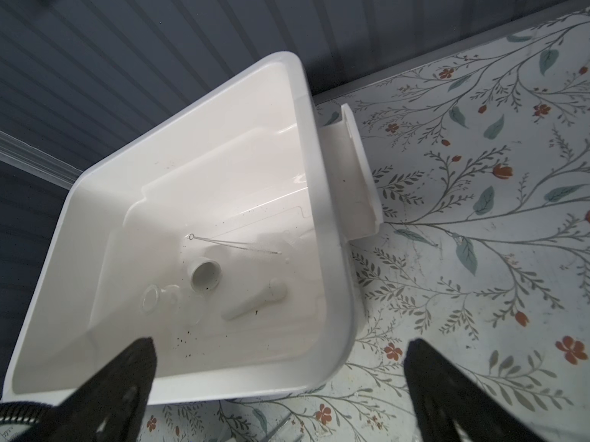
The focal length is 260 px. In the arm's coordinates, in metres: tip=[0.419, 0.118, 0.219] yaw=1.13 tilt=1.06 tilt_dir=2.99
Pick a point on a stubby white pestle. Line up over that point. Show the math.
Stubby white pestle: at (274, 291)
Going straight down, the gripper lands at: (311, 355)
Offset right in the picture ~ -0.109 m
Offset up in the picture ~ 0.074 m
Picture right, in the arm's axes = (cos(yaw), sin(yaw)) = (cos(1.13), sin(1.13)) = (0.427, 0.904)
Picture up, in the arm's axes = (-sin(yaw), cos(yaw)) = (-0.904, 0.427)
Move = offset right * picture right + offset up * picture up = -0.109 * (0.427, 0.904) + 0.074 * (-0.904, 0.427) = (-0.113, -0.067) m
New position = tip + move = (0.419, 0.118) + (-0.113, -0.067) = (0.306, 0.051) m
Length of the move = sqrt((-0.113)**2 + (-0.067)**2) = 0.131 m
Lined up before moving (within 0.02 m)? 0.131 >= 0.02, so no
